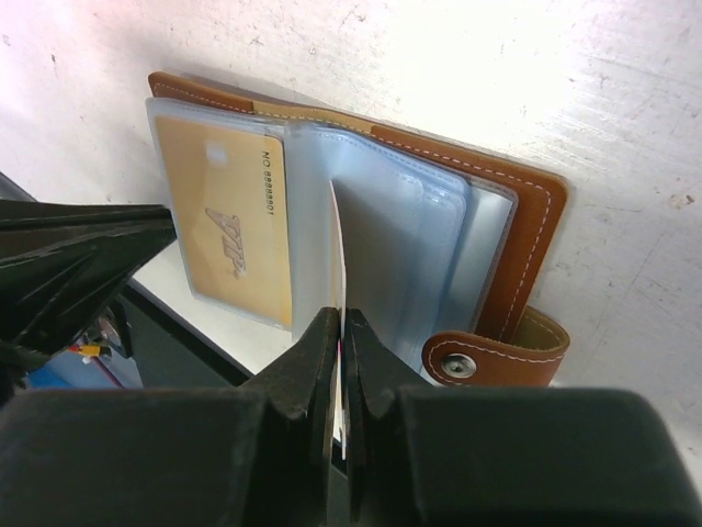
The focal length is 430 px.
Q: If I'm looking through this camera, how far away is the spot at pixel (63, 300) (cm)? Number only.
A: 18.6
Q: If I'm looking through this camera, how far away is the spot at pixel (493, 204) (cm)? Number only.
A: 11.1
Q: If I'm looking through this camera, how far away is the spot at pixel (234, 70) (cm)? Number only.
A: 15.5
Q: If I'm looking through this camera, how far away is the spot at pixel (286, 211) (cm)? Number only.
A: 15.6
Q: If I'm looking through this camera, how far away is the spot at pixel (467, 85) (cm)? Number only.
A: 11.0
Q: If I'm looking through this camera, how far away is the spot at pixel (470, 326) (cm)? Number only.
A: 13.4
